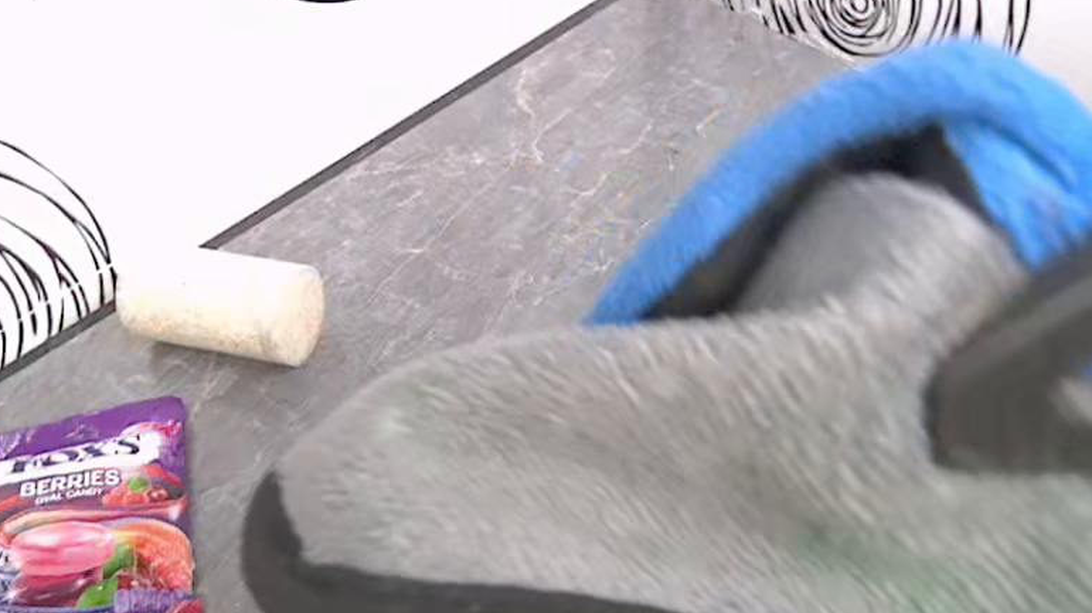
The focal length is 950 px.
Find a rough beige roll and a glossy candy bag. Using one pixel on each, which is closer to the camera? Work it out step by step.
Rough beige roll: pixel (194, 296), depth ≈ 62.9 cm
Glossy candy bag: pixel (89, 568), depth ≈ 52.2 cm
Depths: 52.2 < 62.9
Closer to the camera: glossy candy bag
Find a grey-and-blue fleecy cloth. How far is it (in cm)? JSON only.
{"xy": [656, 497], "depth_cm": 11.4}
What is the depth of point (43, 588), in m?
0.51
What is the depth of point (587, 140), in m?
0.79
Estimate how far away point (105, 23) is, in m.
0.64
